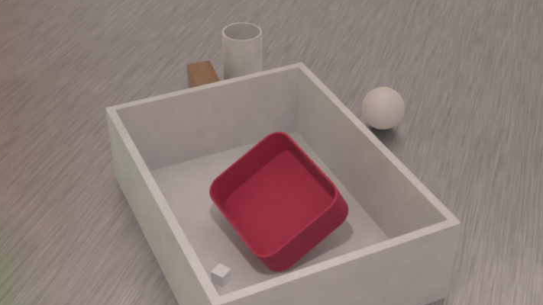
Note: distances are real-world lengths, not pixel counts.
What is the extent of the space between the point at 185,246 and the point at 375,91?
485 mm

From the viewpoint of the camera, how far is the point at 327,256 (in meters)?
1.00

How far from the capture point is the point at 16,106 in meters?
1.29

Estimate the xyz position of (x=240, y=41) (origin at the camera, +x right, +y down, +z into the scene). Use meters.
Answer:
(-0.049, -0.178, 1.258)

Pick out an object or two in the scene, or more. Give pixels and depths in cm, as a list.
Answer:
- block [221,275]: 95.0 cm
- mug [241,51]: 126.9 cm
- ball [383,107]: 119.5 cm
- tray [279,201]: 102.5 cm

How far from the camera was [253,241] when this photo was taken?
3.310 ft

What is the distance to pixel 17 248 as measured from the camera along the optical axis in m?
1.02

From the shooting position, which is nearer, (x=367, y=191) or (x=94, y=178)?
(x=367, y=191)

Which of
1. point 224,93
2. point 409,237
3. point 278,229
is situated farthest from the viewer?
point 224,93

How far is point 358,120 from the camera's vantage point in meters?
1.04

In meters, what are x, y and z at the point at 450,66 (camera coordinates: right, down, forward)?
(0.322, -0.154, 1.400)

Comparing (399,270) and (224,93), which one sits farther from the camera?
(224,93)

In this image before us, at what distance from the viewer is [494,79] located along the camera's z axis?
1.36 metres

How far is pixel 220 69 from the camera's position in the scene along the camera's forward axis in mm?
1389

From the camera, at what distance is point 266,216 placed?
102.1 cm

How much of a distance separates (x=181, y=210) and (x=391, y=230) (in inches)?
11.29

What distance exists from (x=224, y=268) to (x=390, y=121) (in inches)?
15.44

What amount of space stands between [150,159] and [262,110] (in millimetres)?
181
